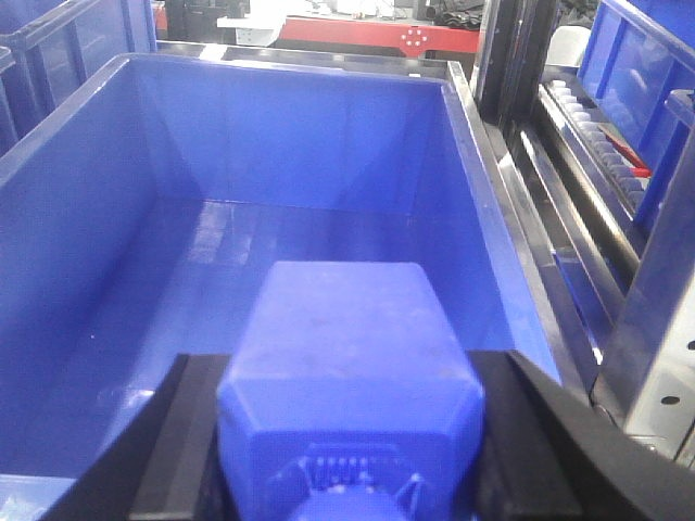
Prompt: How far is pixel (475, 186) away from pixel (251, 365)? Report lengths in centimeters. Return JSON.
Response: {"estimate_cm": 35.3}

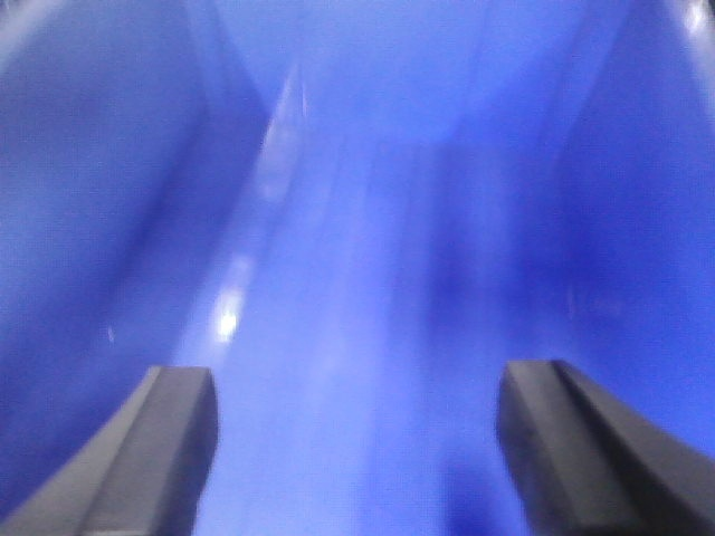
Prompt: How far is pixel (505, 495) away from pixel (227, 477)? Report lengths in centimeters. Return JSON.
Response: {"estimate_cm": 15.4}

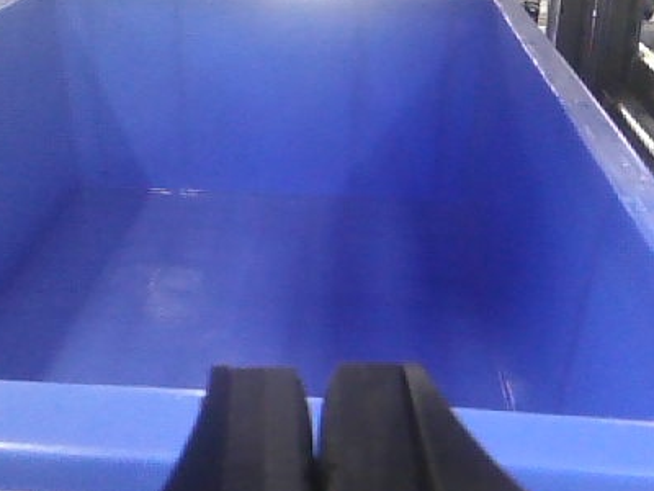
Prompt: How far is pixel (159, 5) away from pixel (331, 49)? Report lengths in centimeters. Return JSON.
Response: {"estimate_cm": 13.3}

